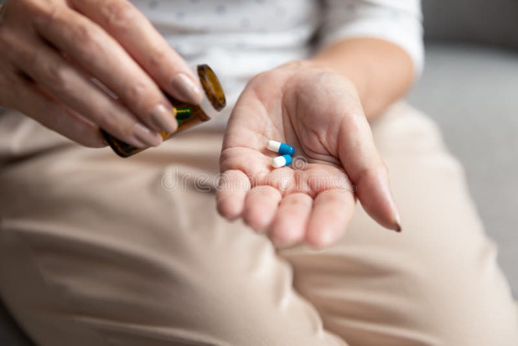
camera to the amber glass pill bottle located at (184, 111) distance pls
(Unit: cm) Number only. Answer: 41
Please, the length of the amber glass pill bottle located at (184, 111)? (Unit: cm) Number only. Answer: 7
